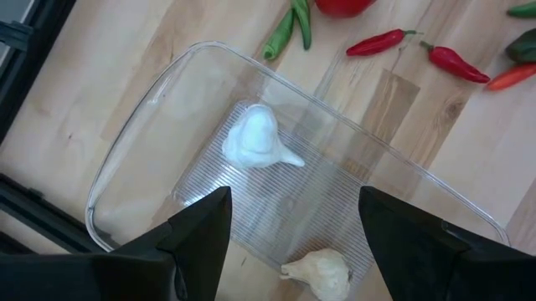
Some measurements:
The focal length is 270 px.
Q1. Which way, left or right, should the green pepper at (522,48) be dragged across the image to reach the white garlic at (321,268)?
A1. left

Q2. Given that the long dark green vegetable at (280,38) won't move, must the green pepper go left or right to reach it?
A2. left

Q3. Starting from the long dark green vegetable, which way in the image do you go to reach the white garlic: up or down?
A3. down

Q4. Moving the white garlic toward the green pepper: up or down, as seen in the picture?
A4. up

